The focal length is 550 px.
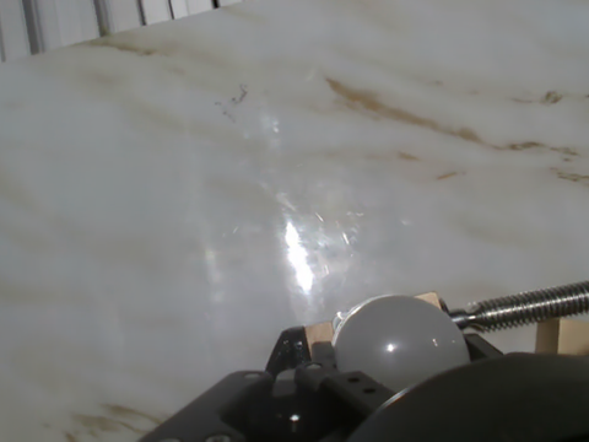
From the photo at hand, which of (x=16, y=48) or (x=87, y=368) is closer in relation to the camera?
(x=87, y=368)

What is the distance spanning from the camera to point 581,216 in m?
0.31

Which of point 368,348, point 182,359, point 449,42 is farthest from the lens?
point 449,42

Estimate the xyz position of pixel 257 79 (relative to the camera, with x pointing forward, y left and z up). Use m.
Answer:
(0.335, 0.023, 0.085)

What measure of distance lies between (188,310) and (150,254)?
3.9 centimetres

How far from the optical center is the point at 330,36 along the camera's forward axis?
0.34m

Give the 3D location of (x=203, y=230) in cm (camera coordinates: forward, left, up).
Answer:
(32.0, 5.3, -0.5)

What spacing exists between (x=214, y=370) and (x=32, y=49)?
0.23 meters

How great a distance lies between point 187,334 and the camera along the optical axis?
0.31m

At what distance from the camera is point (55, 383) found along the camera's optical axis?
0.31 metres

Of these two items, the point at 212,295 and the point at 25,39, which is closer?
the point at 212,295

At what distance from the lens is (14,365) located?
0.31 metres

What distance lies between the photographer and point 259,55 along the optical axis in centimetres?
33.8

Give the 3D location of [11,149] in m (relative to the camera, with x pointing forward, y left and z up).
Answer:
(0.334, 0.169, 0.043)

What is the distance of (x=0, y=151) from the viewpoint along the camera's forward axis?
335 mm

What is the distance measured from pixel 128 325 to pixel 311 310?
103 millimetres

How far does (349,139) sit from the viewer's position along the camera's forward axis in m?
0.33

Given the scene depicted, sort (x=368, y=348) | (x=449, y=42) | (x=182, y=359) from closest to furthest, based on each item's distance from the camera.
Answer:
(x=368, y=348), (x=182, y=359), (x=449, y=42)

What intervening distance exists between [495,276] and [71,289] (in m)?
0.24

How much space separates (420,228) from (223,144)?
125 mm

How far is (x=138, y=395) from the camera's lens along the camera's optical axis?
12.03 inches

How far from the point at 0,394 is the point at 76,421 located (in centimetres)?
4.6

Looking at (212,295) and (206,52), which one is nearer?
(212,295)
